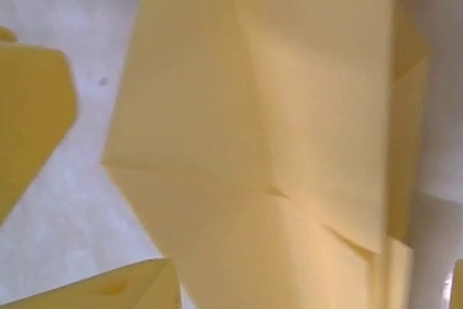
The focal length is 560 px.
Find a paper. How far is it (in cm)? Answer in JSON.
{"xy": [273, 183], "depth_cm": 15.6}
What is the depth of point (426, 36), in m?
0.134
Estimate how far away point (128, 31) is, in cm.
20.5
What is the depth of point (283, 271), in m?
0.155
